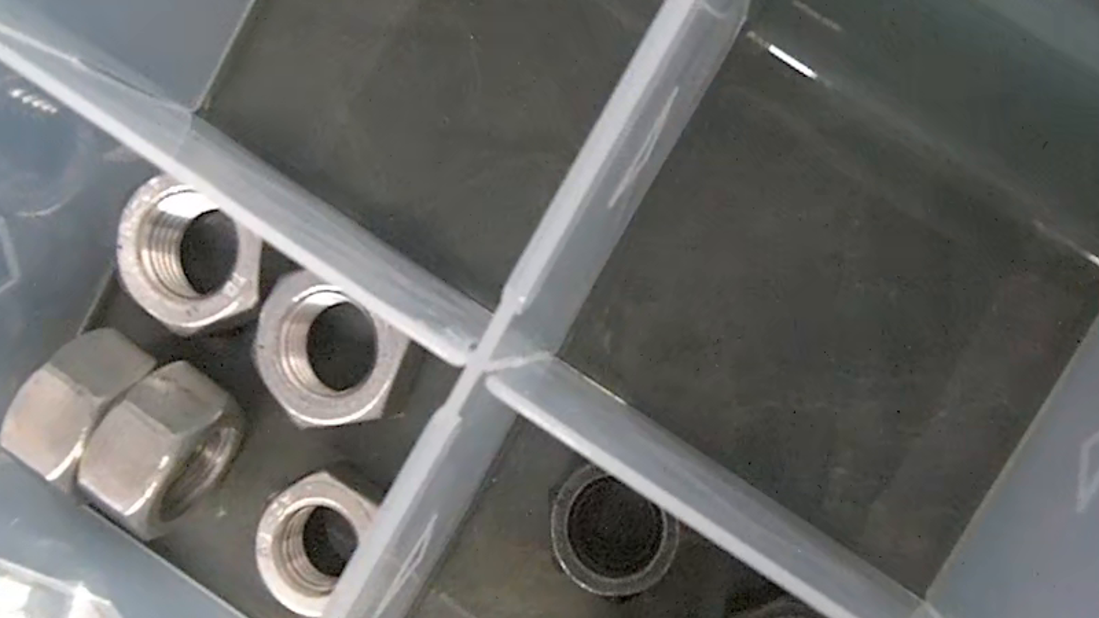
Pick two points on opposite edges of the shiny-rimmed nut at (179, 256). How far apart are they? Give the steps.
Physical span ≈ 2.5 cm
Opposite edges: (124, 209), (248, 315)
Span in the image = √((248 − 124)² + (315 − 209)²) = 163 px
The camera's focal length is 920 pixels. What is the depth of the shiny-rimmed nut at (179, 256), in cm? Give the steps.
Distance = focal length × physical span ÷ span in the image = 920 × 2.5 ÷ 163 = 14.1 cm
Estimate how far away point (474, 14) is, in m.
0.154
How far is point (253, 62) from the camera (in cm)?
15.8
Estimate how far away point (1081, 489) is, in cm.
12.2
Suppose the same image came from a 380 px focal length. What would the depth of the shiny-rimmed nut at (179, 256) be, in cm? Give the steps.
Distance = focal length × physical span ÷ span in the image = 380 × 2.5 ÷ 163 = 5.8 cm
